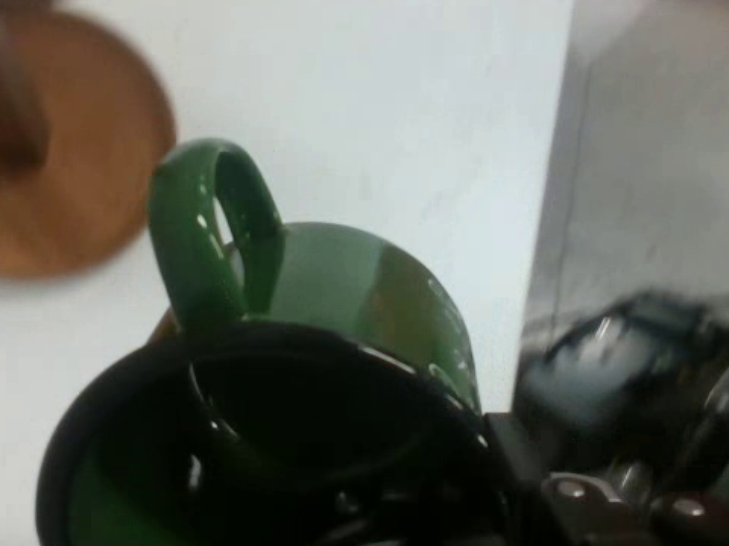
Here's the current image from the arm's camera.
quick q: point (463, 217) under 28 centimetres from the cam?

No

If I'm looking through this camera, how far away is point (73, 97)?

48.3 centimetres

Not the pixel distance, the real one: how far is point (603, 426) from point (123, 302)?

55.2 centimetres

Distance of point (123, 302) from the lens?

46.0 centimetres

